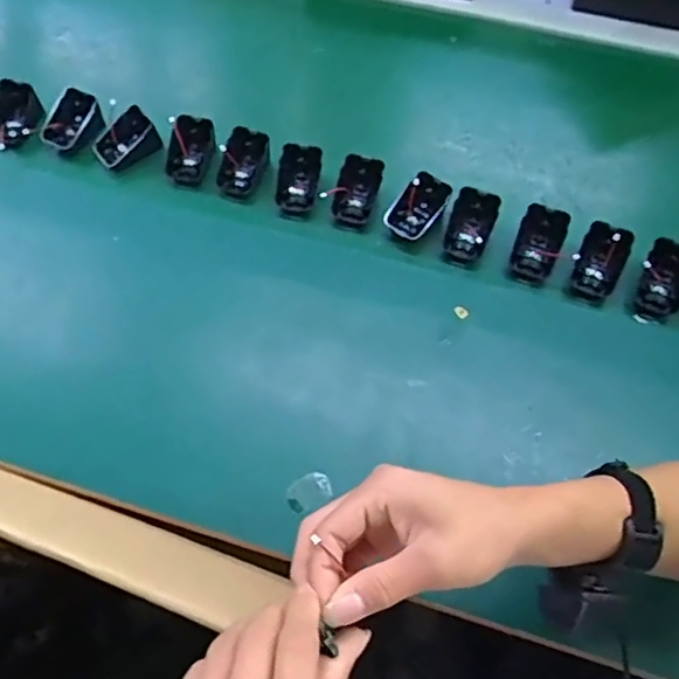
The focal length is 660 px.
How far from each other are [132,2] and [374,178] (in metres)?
0.731

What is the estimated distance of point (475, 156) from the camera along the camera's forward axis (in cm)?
73.2

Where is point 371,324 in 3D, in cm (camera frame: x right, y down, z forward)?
(3.1, -1.5, 63.6)

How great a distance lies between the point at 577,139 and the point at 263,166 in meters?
0.372

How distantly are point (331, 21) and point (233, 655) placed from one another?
0.870 metres

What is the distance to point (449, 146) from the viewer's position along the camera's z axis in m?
0.745

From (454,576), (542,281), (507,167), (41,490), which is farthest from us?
(507,167)

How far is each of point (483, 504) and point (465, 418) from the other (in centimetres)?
23.4

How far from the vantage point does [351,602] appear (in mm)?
334

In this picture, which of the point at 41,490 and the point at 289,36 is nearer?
the point at 41,490

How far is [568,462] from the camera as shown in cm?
57.4

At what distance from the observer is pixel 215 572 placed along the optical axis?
51.5 cm

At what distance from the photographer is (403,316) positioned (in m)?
0.638

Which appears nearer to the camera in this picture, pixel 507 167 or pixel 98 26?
pixel 507 167

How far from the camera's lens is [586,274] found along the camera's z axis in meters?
0.639

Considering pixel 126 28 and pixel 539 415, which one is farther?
pixel 126 28

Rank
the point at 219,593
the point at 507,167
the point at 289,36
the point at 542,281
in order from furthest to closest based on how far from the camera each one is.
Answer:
the point at 289,36
the point at 507,167
the point at 542,281
the point at 219,593

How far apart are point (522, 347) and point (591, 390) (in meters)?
0.072

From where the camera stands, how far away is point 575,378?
1.953ft

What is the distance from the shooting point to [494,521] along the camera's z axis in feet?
1.183

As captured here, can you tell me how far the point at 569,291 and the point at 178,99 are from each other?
0.908 metres

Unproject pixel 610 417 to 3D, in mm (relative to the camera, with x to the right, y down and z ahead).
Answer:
(242, 70, 582)

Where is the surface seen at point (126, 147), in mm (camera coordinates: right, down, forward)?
(-232, -210, 726)
